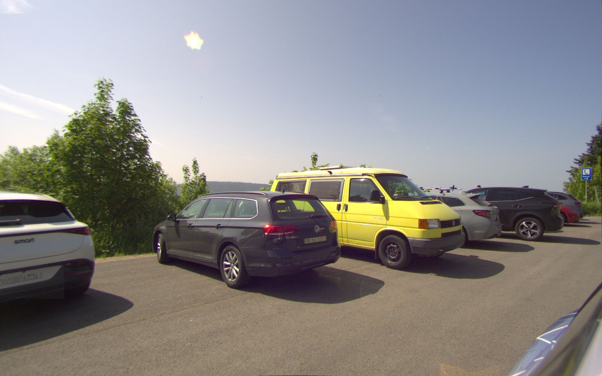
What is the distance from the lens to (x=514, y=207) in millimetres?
9540

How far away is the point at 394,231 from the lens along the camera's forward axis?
6.23m

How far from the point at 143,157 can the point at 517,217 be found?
40.8 feet

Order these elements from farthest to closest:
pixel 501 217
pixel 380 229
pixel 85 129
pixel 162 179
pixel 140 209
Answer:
pixel 162 179 > pixel 140 209 > pixel 85 129 > pixel 501 217 > pixel 380 229

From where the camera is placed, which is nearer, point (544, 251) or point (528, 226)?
point (544, 251)

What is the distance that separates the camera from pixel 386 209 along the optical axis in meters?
6.11

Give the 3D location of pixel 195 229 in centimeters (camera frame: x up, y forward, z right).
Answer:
(-78, 566, -184)

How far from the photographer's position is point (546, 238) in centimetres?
951

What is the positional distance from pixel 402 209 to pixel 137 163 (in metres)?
8.77

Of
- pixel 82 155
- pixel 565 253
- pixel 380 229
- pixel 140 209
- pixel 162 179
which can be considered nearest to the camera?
pixel 380 229

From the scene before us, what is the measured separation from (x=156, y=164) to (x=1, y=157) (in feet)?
15.4

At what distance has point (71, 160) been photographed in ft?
31.1

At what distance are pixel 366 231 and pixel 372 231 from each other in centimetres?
16

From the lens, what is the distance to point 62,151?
941cm

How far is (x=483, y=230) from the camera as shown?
7846 mm

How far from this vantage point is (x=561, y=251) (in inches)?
297

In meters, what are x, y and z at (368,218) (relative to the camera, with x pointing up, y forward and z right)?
(-0.67, 6.39, 1.47)

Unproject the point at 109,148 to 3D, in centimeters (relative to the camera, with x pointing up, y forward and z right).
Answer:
(112, 1016, -611)

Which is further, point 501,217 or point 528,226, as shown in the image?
point 528,226

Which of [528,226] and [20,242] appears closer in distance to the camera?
[20,242]

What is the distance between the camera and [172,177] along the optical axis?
13911mm

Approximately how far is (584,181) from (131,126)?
3565 cm

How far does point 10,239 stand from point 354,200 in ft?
18.2
